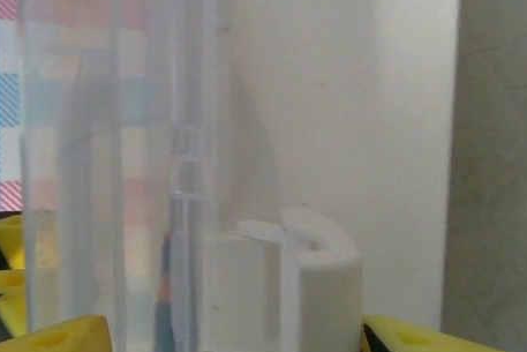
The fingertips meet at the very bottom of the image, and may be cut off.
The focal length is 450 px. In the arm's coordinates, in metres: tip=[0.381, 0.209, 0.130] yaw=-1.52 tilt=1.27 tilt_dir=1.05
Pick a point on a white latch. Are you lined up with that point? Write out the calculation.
White latch: pixel (315, 293)
Spot straight below the gripper: (256, 335)
Offset right in the image ≈ 0.018 m
Offset up in the image ≈ 0.012 m
Image right, in the arm's axes = (cos(yaw), sin(yaw)) = (cos(-1.52), sin(-1.52)) = (0.051, -0.999)
Image up, in the arm's axes = (-sin(yaw), cos(yaw)) = (0.999, 0.051)
Move = offset right × image right + offset up × image up = 0.018 × (0.051, -0.999) + 0.012 × (0.999, 0.051) = (0.013, -0.017) m
Target = tip + move = (0.381, 0.209) + (0.013, -0.017) = (0.394, 0.192) m
Distance to move = √(0.013² + (-0.017)²) = 0.021 m
Lined up (within 0.02 m)? 0.021 ≥ 0.02, so no
